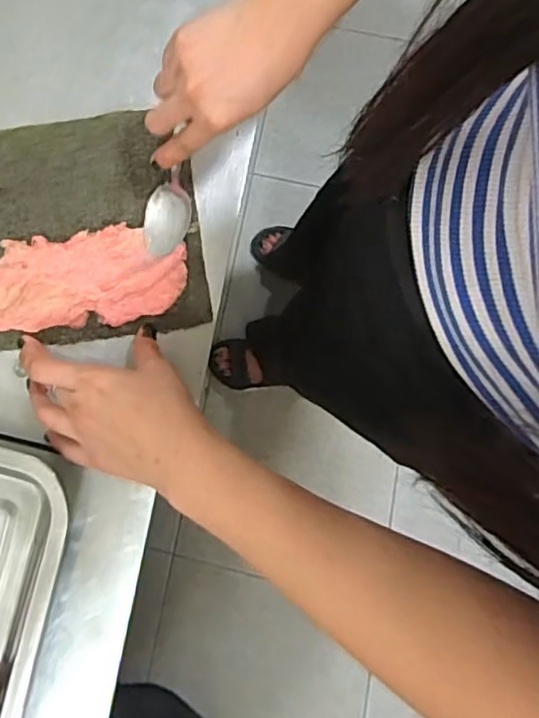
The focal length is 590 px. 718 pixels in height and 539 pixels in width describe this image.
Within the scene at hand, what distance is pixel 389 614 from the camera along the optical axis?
32.9cm

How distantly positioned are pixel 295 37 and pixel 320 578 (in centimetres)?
29.3

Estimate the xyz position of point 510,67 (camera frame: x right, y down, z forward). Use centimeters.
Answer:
(7.2, -9.2, 18.1)

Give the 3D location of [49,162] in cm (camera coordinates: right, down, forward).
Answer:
(-18.3, -16.3, 43.9)

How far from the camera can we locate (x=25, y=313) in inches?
17.12

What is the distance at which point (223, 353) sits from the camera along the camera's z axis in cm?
122.4

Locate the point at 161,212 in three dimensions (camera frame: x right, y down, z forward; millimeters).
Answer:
(-85, -114, 425)

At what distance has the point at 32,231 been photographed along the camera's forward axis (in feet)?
1.451

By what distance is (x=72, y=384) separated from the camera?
39.0 cm

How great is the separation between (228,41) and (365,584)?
29.7 cm

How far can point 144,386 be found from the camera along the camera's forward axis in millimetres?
384

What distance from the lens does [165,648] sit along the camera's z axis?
123.6 centimetres

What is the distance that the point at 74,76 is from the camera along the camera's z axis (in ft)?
1.465

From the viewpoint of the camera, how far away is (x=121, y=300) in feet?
1.460

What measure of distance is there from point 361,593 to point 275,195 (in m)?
1.053
